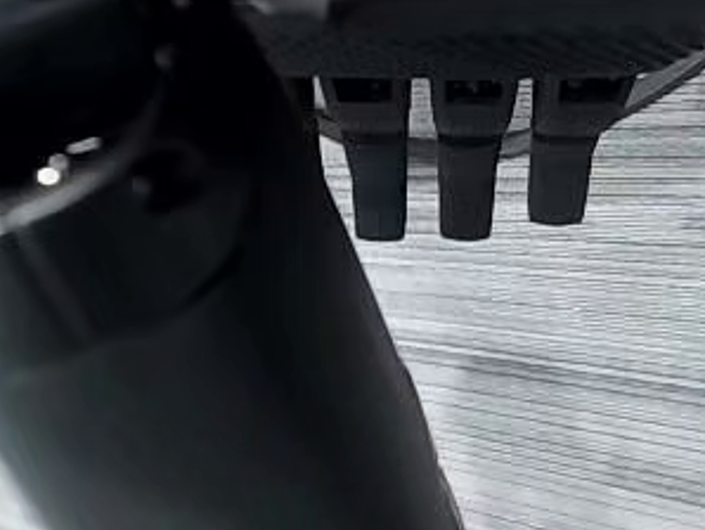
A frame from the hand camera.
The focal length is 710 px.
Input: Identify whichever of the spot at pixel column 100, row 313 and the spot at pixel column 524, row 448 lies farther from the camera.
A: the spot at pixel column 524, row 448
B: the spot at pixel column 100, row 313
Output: A
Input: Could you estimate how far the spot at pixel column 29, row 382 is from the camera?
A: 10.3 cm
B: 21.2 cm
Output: A
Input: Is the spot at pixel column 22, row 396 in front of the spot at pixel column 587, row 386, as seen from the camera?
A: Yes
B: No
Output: A
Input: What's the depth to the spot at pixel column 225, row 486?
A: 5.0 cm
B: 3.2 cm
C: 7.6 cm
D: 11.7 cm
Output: D
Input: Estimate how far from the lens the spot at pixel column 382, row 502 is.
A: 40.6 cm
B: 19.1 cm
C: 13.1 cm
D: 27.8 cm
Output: C
